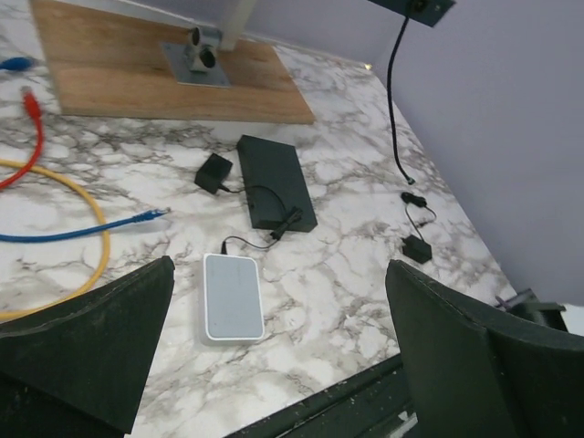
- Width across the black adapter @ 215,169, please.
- 1.3 inches
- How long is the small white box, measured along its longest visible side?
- 4.1 inches
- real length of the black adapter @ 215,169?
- 2.1 inches
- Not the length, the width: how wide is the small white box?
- 2.8 inches
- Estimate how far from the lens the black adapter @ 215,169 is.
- 19.4 inches
